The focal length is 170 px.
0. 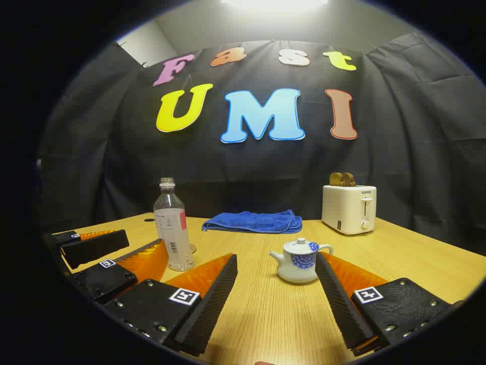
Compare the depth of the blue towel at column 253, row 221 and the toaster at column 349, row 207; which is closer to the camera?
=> toaster
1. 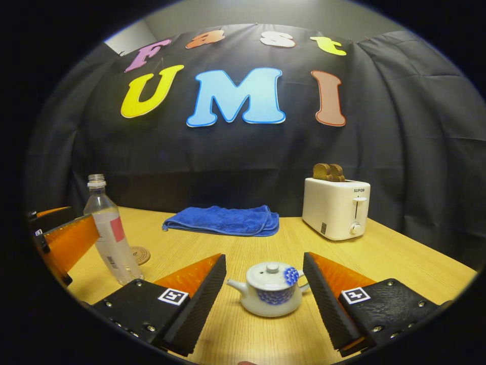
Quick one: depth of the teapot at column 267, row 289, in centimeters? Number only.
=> 12.4
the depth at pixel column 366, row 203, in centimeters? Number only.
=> 30.0
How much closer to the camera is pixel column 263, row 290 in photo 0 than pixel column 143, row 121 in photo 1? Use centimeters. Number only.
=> 32.5
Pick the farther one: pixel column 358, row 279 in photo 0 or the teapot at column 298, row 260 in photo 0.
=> teapot at column 298, row 260 in photo 0
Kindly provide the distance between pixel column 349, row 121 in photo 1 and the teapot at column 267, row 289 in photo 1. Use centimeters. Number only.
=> 69.4
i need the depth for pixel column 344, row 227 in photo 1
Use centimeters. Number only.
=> 30.7
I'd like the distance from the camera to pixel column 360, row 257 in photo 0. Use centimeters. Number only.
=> 24.2
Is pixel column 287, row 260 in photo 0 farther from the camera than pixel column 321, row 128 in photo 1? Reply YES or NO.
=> NO
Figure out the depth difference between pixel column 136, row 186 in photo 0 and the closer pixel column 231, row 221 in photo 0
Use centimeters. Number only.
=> 13.8
